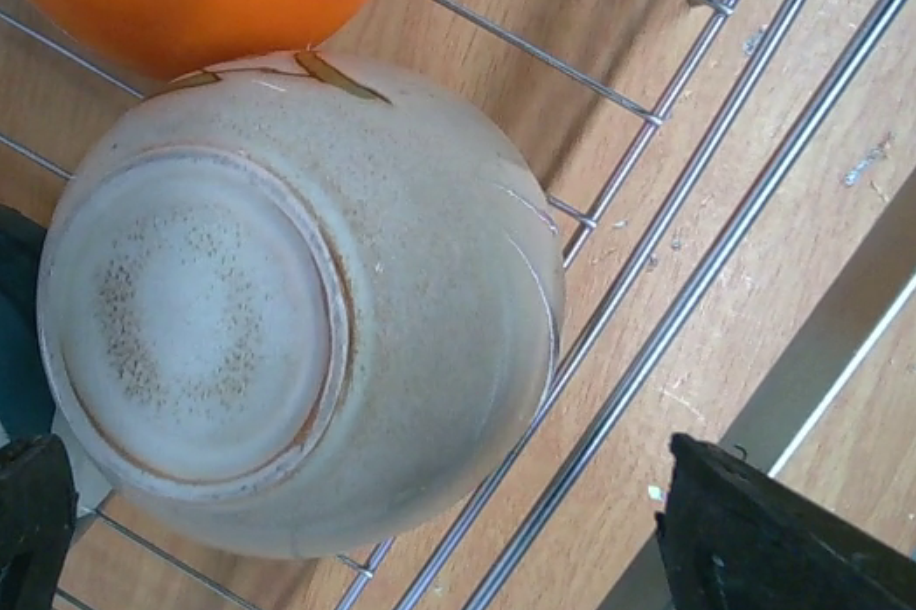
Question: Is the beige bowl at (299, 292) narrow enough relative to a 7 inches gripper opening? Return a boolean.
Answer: true

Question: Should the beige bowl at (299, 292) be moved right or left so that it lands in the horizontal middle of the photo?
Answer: right

